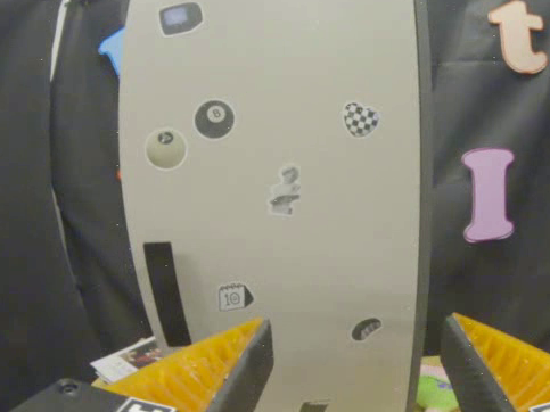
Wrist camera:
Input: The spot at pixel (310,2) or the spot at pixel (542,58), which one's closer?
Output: the spot at pixel (310,2)
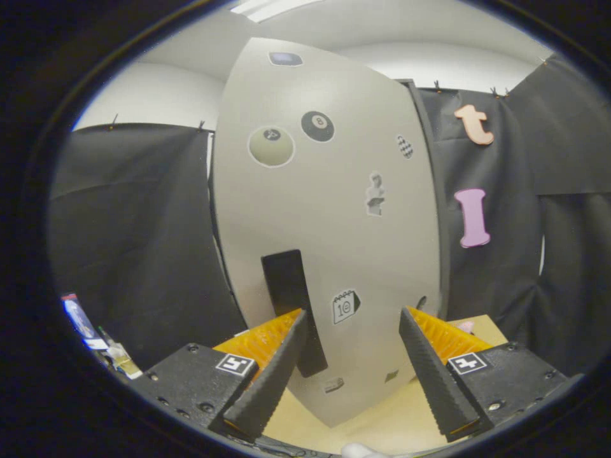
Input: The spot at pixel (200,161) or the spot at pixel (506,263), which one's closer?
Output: the spot at pixel (506,263)
